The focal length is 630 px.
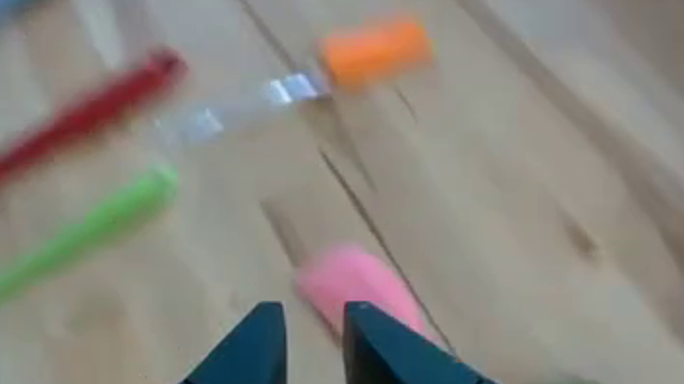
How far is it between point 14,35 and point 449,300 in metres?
0.337

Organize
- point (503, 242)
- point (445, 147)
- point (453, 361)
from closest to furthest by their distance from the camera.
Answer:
point (453, 361) → point (503, 242) → point (445, 147)

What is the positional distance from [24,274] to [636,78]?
0.347 m

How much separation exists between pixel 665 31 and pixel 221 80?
0.820ft

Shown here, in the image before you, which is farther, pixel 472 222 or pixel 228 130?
pixel 228 130

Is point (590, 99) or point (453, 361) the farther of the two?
point (590, 99)

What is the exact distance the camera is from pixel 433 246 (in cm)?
32.1

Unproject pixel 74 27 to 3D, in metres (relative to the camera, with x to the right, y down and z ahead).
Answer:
(-0.181, -0.111, 0.413)

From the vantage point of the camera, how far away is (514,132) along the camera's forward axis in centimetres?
34.9

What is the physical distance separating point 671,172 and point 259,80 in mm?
224

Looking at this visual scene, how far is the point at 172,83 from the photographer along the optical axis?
0.383 m

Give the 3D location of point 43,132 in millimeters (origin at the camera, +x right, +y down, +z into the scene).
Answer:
(-182, -37, 368)

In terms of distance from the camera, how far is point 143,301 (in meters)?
0.317

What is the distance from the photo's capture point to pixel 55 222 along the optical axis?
1.125 ft

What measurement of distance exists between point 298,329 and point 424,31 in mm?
192

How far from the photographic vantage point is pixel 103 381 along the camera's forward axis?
29.8 cm

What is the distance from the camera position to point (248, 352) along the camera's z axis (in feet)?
0.270

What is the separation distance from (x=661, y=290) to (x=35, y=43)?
396mm

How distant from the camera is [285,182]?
0.344 m

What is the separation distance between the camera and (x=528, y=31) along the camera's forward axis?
379mm

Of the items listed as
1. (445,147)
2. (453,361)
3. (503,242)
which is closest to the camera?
(453,361)

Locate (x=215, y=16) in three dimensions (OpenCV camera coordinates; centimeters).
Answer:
(-8.2, -11.3, 40.6)

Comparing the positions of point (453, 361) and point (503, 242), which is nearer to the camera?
point (453, 361)
